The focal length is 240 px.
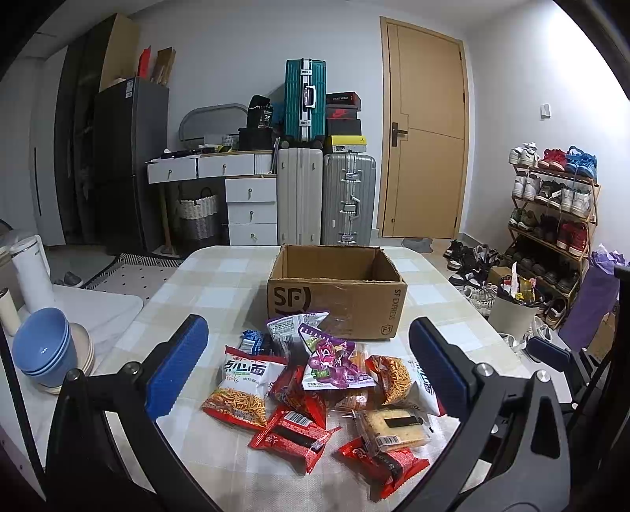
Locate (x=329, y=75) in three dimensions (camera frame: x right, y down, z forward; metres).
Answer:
(0.184, -1.622, 1.855)

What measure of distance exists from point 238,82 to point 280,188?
1.228 metres

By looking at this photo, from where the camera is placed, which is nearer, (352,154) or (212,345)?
(212,345)

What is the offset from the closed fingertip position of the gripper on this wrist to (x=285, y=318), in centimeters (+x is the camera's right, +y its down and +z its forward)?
(-3.6, 7.0, 21.1)

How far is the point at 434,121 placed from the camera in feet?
6.688

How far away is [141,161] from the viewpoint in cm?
160.7

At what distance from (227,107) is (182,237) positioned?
1.251 meters

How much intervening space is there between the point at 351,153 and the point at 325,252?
1.460 metres

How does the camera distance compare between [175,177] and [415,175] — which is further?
[415,175]

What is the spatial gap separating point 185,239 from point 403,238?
219.7 cm

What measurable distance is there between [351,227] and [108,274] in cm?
210.2

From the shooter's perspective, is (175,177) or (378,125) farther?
(378,125)

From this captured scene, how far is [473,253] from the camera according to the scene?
1938 millimetres

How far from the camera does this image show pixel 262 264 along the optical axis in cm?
68.3

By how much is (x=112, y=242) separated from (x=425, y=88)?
11.458 feet

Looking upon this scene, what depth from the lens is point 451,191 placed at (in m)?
2.366

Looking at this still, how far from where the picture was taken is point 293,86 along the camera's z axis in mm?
1548

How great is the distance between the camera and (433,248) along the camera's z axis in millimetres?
2325

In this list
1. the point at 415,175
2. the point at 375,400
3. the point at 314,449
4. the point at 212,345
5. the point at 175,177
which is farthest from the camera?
the point at 415,175

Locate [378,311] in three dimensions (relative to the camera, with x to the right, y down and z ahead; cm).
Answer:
(10.9, 10.3, 36.5)

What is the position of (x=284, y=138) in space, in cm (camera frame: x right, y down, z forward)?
(-19.4, -84.3, 173.3)

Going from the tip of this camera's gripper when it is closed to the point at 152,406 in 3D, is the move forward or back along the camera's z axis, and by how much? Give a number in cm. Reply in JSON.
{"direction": "back", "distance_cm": 7.7}

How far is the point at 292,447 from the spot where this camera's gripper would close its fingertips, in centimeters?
18.2

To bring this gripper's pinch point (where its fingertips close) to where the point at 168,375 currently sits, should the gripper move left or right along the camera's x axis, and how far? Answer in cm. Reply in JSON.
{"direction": "left", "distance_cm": 5.2}

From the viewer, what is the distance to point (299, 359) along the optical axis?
0.287 meters

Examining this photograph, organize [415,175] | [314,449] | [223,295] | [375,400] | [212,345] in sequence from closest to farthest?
[314,449]
[375,400]
[212,345]
[223,295]
[415,175]

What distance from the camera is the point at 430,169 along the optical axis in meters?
2.259
